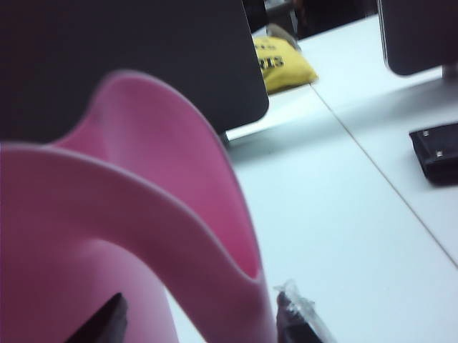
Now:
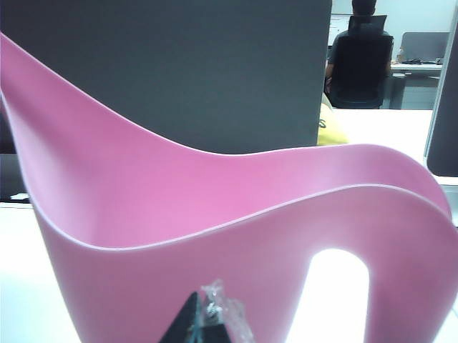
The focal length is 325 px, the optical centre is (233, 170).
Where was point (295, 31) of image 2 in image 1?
out of view
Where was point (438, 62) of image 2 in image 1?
out of view
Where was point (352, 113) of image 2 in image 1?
[318, 39]
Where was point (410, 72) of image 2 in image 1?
out of view
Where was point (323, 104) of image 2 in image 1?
[278, 40]
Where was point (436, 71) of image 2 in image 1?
out of view
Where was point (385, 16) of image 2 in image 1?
out of view
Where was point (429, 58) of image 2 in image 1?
out of view
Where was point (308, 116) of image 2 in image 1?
[241, 60]
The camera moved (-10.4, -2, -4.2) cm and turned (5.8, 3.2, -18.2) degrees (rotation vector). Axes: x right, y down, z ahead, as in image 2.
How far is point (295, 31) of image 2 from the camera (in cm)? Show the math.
Same point in image 1: out of view, so can't triangulate
Estimated depth ≈ 53.4 cm
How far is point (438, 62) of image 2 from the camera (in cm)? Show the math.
Same point in image 1: out of view, so can't triangulate
Estimated depth ≈ 376.0 cm
